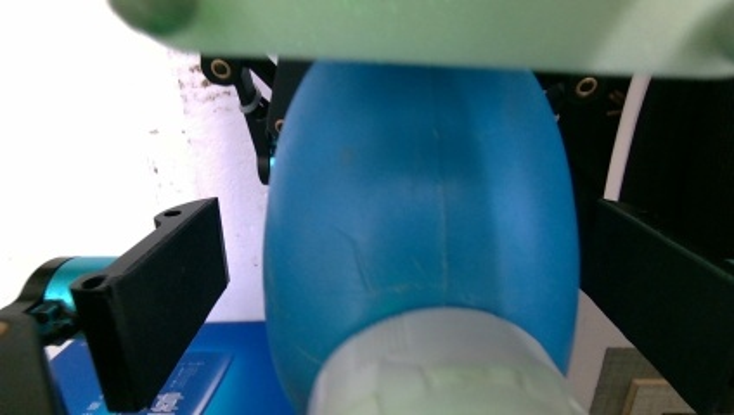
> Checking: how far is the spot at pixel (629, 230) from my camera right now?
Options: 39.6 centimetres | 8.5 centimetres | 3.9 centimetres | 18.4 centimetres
8.5 centimetres
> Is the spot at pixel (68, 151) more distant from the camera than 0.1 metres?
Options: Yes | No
Yes
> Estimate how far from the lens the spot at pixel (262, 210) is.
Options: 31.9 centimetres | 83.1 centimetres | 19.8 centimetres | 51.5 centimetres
31.9 centimetres
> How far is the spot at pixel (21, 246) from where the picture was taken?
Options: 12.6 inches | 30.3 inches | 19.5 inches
12.6 inches
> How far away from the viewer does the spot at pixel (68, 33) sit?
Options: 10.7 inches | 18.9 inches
10.7 inches
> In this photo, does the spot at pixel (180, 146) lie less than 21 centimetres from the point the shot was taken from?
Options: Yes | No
No
